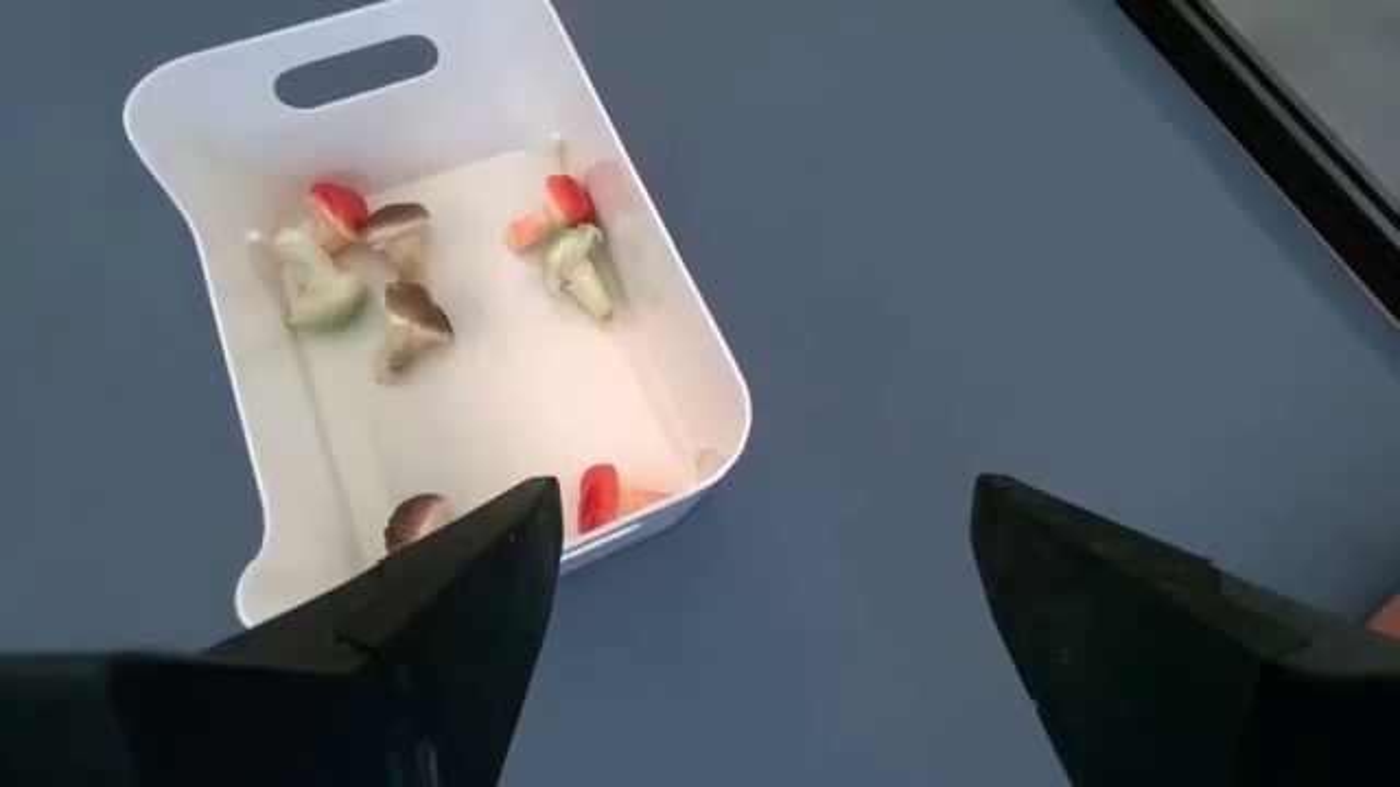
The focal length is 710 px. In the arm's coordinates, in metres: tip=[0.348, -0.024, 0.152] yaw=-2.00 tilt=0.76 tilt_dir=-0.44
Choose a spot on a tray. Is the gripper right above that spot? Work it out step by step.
Tray: pixel (486, 405)
Spot straight below the gripper: (727, 613)
Offset right in the picture ≈ -0.091 m
Offset up in the picture ≈ 0.075 m
Picture right, in the arm's axes = (cos(yaw), sin(yaw)) = (cos(-2.00), sin(-2.00)) = (-0.416, -0.909)
Picture up, in the arm's axes = (-sin(yaw), cos(yaw)) = (0.909, -0.416)
Move = offset right × picture right + offset up × picture up = -0.091 × (-0.416, -0.909) + 0.075 × (0.909, -0.416) = (0.106, 0.052) m
Target = tip + move = (0.348, -0.024) + (0.106, 0.052) = (0.454, 0.028) m
Length of the move = √(0.106² + 0.052²) = 0.118 m
Lined up (within 0.02 m)? 0.118 ≥ 0.02, so no
